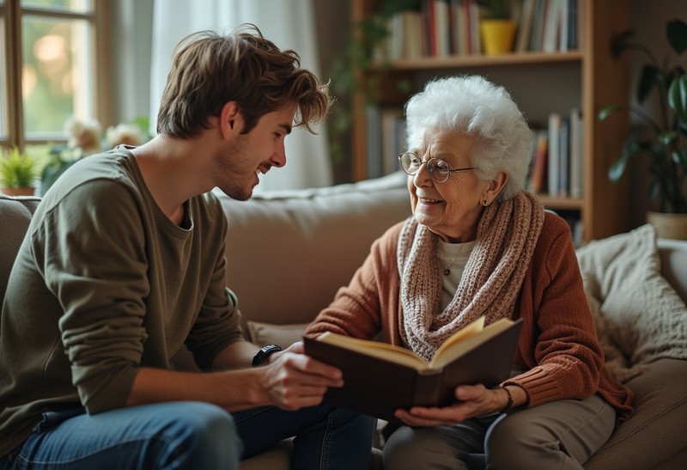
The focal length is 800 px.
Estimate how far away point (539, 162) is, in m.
3.080
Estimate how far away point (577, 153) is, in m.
2.947
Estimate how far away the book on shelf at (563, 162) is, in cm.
299.2
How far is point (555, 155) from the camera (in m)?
3.016
